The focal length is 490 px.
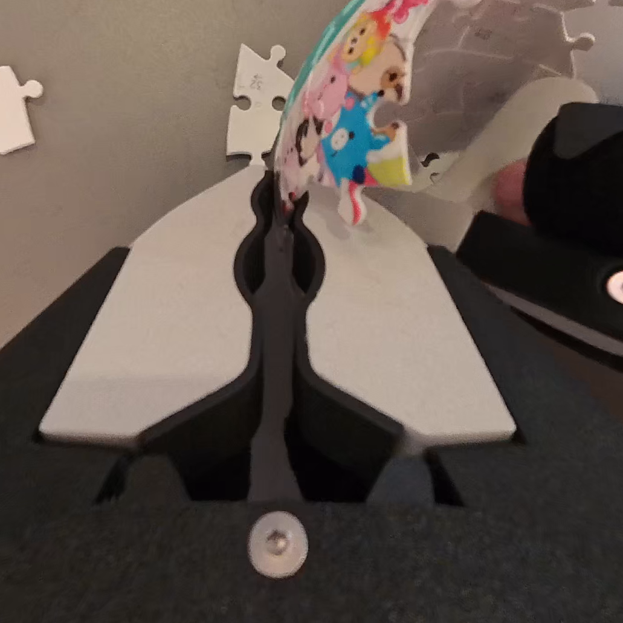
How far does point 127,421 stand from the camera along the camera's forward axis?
68 mm

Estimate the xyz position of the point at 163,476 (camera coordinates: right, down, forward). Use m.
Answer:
(-0.018, 0.018, 0.063)

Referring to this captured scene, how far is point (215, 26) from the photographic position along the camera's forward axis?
157 mm

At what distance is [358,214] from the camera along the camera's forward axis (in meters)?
0.091

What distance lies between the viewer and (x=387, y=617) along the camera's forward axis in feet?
0.170

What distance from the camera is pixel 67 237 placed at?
15.9 cm

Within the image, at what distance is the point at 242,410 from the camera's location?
0.246 feet

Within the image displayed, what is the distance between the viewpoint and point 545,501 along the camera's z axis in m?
0.064

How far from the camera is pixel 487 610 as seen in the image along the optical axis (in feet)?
0.173

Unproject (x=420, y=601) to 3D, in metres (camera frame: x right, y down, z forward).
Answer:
(0.010, 0.025, 0.053)

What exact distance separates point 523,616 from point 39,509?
5.1cm

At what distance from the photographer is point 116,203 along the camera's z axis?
16.1 centimetres

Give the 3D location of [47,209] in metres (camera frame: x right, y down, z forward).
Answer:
(-0.090, -0.036, 0.155)
